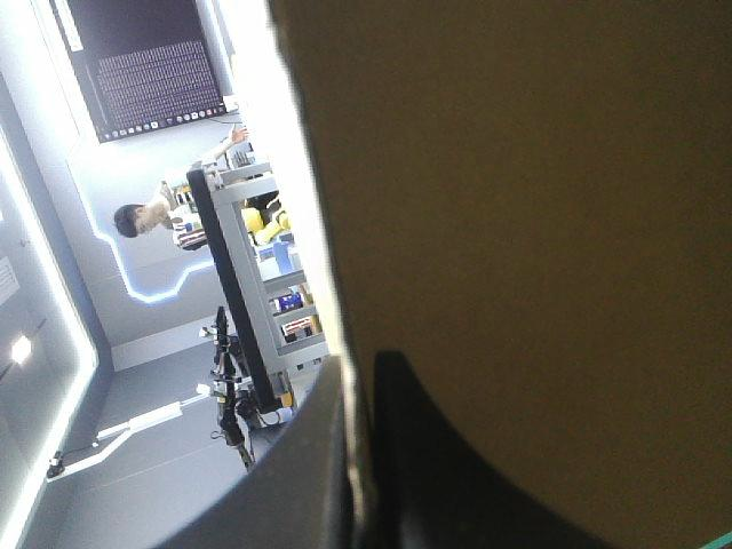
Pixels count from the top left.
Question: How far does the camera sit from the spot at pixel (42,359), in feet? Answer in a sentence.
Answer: It's roughly 17.0 feet from the lens.

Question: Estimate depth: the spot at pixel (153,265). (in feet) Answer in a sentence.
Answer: The depth is 21.2 feet.

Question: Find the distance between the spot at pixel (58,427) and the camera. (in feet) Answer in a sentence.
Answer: That's 16.7 feet.

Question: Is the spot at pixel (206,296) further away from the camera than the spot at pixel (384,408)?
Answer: Yes.

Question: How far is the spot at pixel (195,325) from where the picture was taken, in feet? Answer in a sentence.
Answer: It's 21.8 feet away.

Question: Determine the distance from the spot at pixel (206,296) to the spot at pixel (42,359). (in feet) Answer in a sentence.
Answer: They're about 6.3 feet apart.

